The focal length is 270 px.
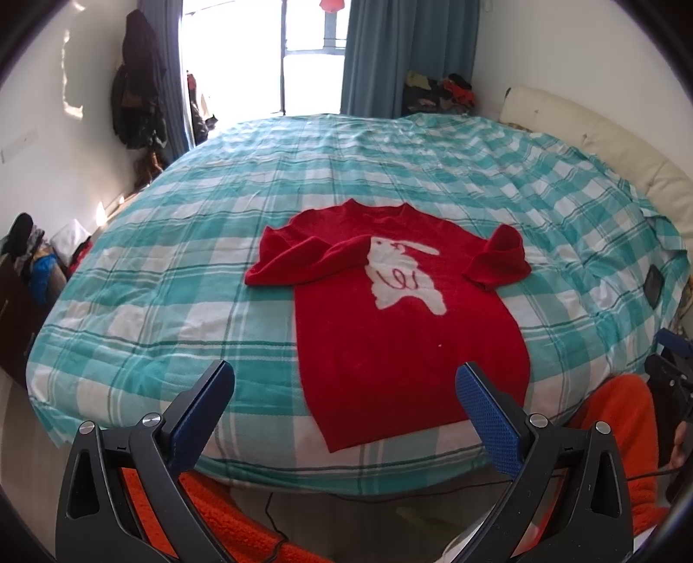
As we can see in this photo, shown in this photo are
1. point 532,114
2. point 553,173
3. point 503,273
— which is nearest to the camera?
point 503,273

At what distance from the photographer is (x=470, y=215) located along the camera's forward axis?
634 millimetres

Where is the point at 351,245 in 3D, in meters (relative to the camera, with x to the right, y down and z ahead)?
(0.014, -0.069, 0.447)

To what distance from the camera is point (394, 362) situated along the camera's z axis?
31.5 cm

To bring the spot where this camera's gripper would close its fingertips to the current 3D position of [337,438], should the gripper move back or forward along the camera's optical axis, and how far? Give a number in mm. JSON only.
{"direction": "forward", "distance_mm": 133}

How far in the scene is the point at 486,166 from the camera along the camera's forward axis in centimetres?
92.9

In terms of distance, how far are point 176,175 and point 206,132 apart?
7.550ft

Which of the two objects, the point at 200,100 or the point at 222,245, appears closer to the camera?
the point at 222,245

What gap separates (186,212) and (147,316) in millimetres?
326

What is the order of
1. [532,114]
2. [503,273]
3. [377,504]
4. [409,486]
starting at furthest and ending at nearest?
[532,114]
[377,504]
[503,273]
[409,486]

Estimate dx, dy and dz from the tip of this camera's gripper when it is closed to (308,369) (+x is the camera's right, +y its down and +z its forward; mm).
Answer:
(-41, 63, 174)

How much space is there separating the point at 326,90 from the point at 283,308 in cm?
258.0

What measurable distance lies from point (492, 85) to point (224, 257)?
94.55 inches

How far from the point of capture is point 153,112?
1.45m

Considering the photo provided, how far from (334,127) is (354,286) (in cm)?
115.2

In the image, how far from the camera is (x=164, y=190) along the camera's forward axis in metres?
0.68

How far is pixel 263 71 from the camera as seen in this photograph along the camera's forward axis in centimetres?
201.2

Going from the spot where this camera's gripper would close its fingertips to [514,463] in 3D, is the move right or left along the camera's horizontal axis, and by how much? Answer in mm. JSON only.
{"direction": "right", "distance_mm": 53}

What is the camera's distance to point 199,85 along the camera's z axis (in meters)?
2.04

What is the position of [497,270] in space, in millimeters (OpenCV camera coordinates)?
(304, -30, 463)

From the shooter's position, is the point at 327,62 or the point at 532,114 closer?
the point at 532,114

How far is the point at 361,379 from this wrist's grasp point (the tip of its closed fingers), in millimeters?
184

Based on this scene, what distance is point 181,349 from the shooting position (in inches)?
12.21

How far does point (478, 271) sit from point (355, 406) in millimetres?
343

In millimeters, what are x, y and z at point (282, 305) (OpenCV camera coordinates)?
(-88, 28, 379)

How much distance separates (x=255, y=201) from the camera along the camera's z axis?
1.984 feet

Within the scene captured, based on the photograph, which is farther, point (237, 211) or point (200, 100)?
point (200, 100)
